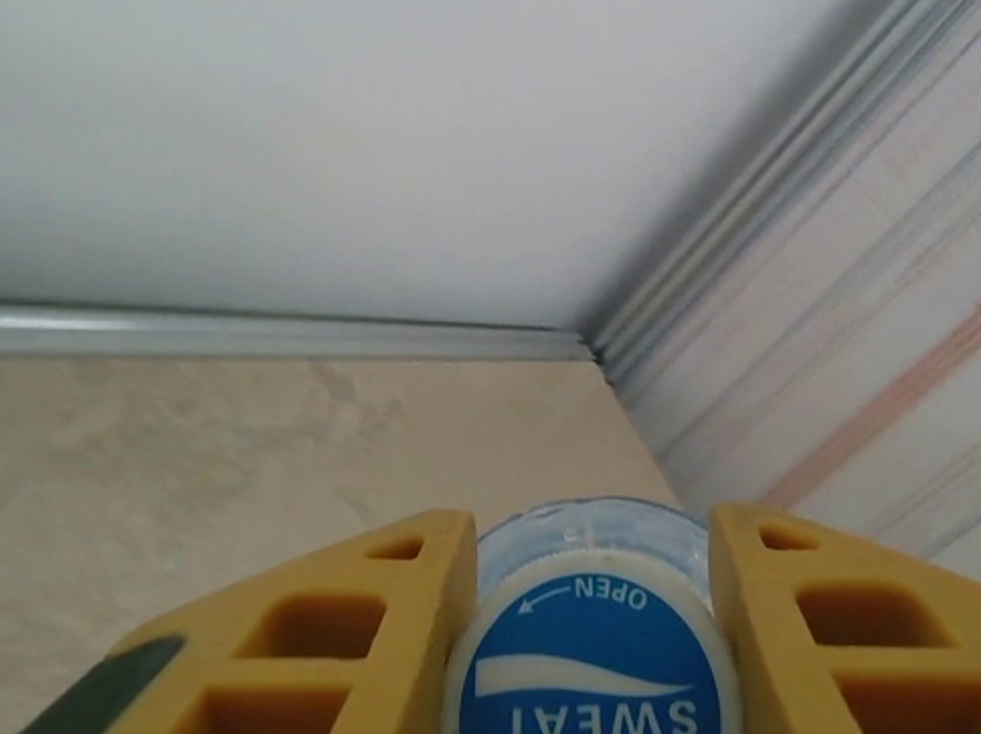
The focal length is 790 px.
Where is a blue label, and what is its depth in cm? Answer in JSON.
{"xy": [585, 660], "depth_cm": 6.9}
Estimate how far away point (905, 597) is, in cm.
6.7
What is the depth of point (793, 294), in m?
0.810
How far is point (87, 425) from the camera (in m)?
0.495
